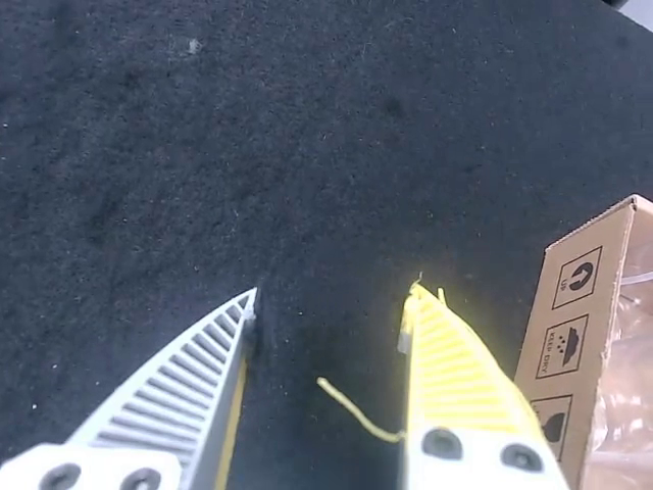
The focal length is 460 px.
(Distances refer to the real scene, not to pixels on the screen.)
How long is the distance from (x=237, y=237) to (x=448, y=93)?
0.488ft

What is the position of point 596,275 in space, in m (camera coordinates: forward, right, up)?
(0.181, 0.109, -0.014)

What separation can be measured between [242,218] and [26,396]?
0.10m

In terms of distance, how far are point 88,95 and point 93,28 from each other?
4.1 cm

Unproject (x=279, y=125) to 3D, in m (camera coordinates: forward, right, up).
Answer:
(0.226, -0.017, 0.055)

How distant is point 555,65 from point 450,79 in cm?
8.4

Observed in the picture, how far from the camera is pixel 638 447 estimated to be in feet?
0.63

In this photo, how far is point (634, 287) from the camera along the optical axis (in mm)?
199

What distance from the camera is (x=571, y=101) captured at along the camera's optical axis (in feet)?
0.93

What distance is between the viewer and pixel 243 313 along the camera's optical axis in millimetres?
120

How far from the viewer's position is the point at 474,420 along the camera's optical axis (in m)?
0.09

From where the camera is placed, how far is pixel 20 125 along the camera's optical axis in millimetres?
196

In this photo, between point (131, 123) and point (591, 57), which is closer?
point (131, 123)

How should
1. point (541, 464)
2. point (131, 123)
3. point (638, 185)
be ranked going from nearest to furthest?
point (541, 464)
point (131, 123)
point (638, 185)

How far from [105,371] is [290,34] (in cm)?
19.0

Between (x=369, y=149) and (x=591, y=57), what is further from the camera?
(x=591, y=57)

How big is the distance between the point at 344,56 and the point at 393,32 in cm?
4.0

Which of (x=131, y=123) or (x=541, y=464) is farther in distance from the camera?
(x=131, y=123)

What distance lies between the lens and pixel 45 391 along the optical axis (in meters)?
0.16

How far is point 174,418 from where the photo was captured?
84mm

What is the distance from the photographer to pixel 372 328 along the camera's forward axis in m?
0.19

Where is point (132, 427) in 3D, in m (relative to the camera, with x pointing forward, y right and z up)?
(0.082, -0.032, -0.033)

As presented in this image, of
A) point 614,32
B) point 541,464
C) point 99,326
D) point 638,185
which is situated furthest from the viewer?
point 614,32
